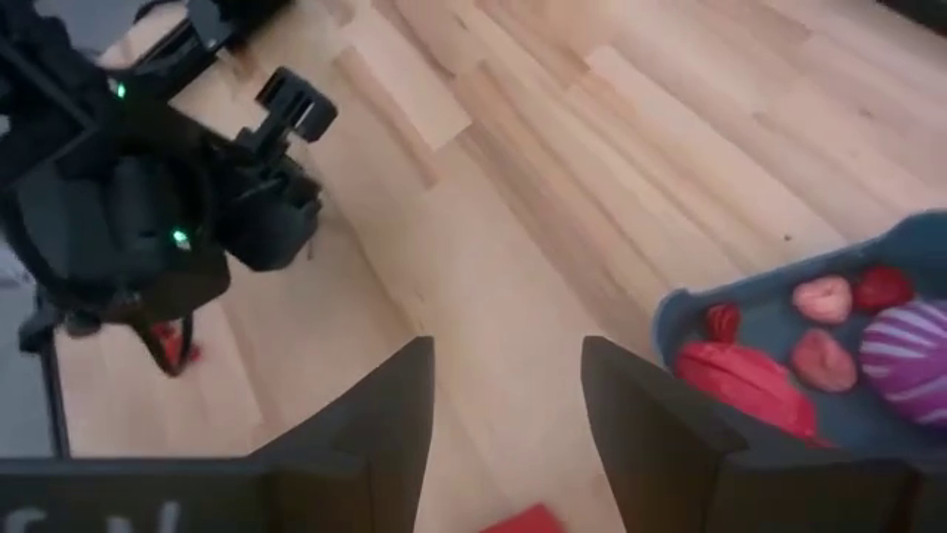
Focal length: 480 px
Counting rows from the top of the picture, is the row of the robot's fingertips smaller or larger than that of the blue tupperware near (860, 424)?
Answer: smaller
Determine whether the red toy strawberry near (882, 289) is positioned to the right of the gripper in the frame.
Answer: yes
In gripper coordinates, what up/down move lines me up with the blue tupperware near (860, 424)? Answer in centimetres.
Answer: down: 10.2 cm
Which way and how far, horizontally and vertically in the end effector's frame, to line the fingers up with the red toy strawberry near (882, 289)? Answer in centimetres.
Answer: right: 20.4 cm / down: 4.0 cm
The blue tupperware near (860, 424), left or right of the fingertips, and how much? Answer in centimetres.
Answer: right: 18.8 cm
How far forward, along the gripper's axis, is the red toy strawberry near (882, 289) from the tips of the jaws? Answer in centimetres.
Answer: 13.3 cm
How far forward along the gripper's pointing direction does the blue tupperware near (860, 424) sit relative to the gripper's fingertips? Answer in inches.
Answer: 4.1 in
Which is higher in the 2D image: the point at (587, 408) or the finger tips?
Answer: the finger tips
